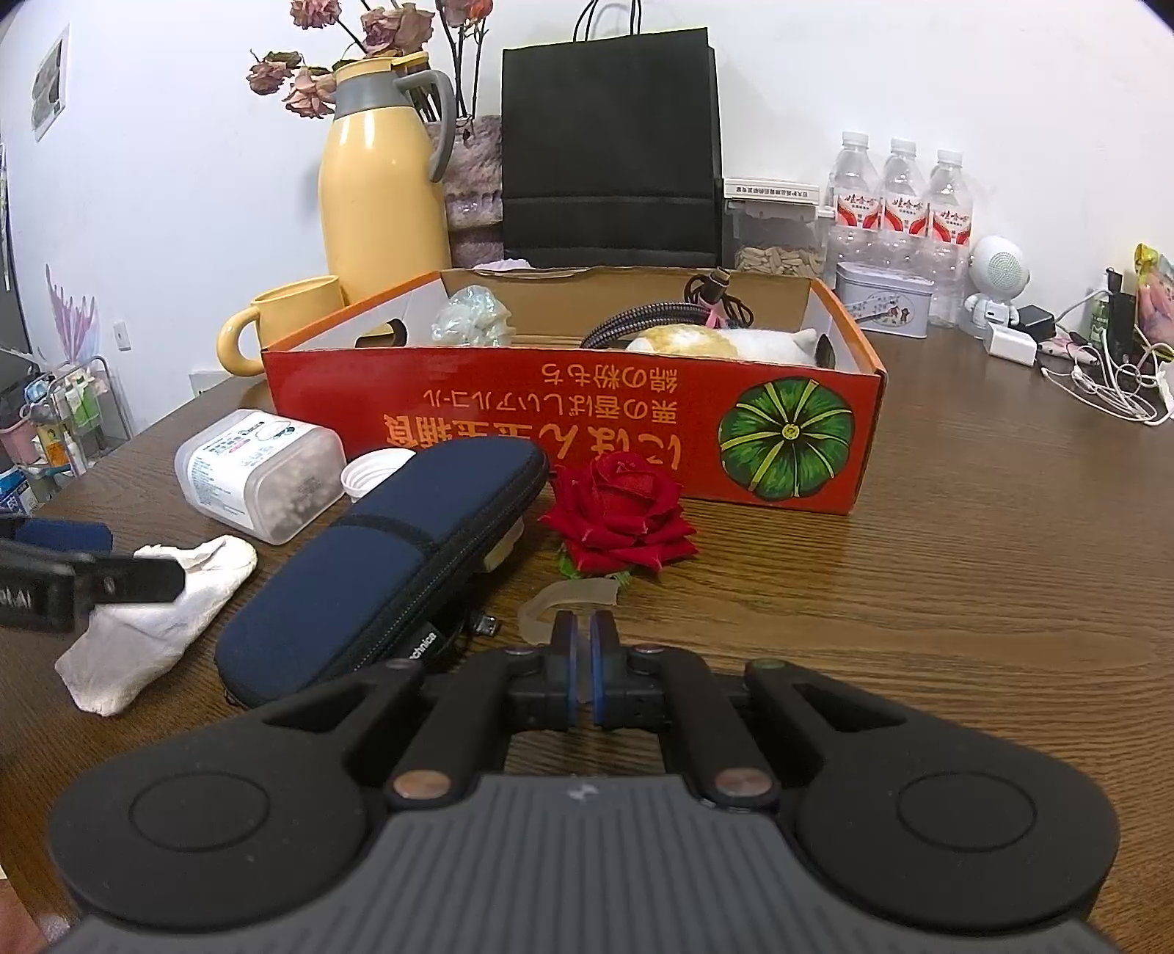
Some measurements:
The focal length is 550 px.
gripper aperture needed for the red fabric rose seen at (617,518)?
4.6 centimetres.
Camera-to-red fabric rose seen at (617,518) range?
19.6 centimetres.
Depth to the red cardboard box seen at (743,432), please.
22.2 centimetres.
